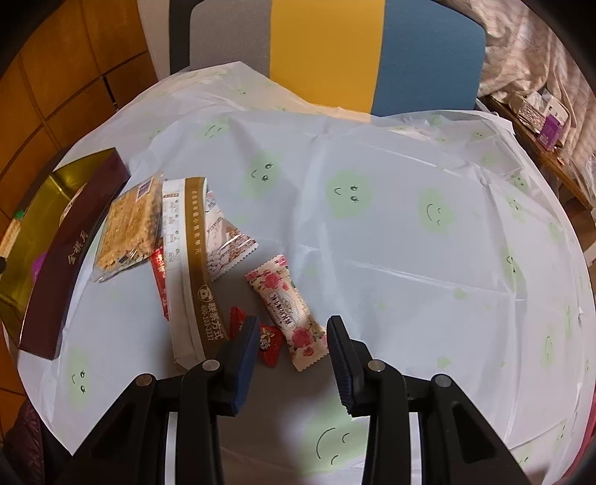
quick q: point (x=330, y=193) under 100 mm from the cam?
no

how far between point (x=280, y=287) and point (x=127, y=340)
136 mm

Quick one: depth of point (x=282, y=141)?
246 mm

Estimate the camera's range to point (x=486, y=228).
190 mm

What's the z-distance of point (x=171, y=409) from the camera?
62 mm

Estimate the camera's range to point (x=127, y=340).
143 mm

